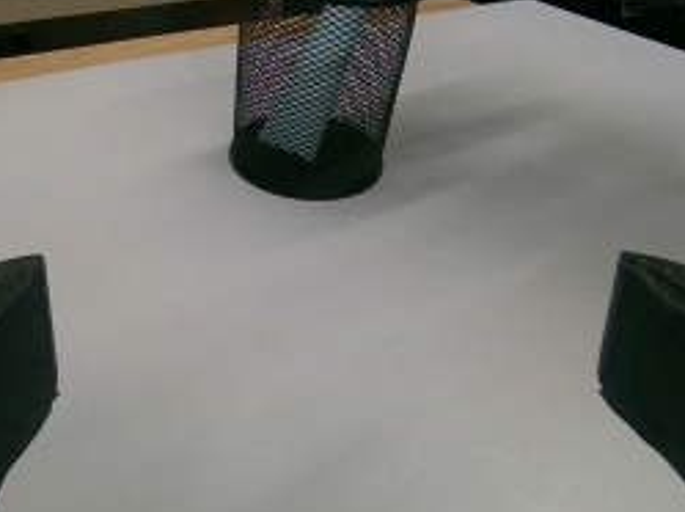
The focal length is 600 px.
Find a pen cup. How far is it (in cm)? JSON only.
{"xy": [323, 42], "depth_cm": 25.3}
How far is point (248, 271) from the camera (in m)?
0.25
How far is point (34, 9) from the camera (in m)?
1.35
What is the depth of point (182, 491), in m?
0.17
